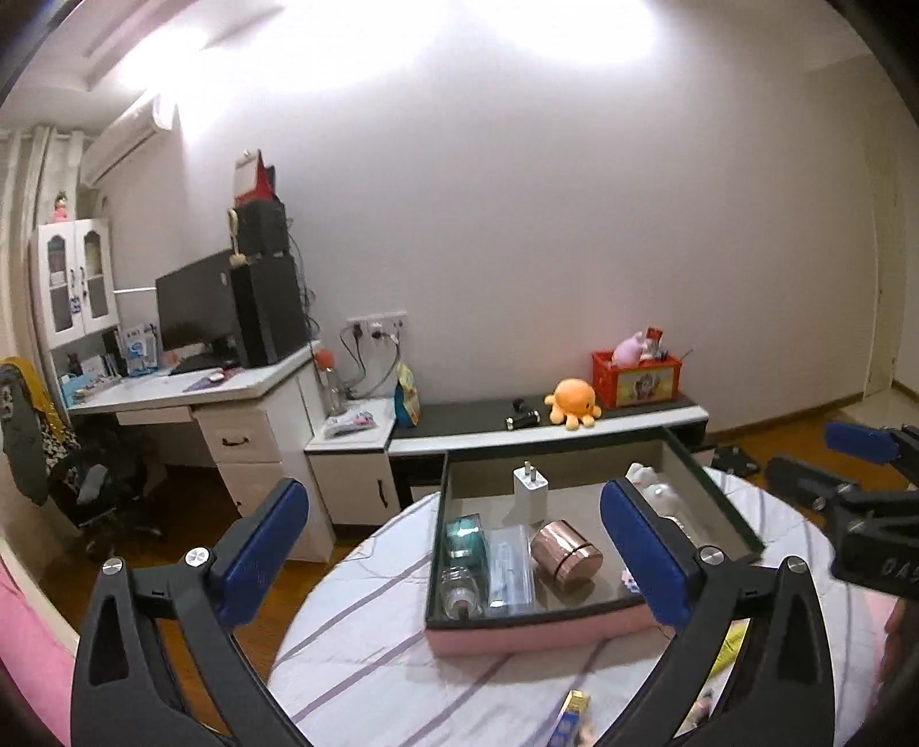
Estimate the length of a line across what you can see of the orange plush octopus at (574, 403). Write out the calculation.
Real size ≈ 15.9 cm
Edge pixels: (550, 411), (595, 397)
Apparent size = sqrt((595 - 550)^2 + (411 - 397)^2) = 47 px
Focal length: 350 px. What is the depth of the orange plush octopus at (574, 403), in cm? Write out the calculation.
Depth = focal length * real size / apparent size = 350 * 15.9 / 47 = 118.4 cm
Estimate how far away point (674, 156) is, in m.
1.052
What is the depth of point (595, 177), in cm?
112.1
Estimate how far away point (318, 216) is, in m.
1.213
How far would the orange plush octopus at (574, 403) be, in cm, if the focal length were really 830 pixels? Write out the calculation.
Depth = focal length * real size / apparent size = 830 * 15.9 / 47 = 280.8 cm
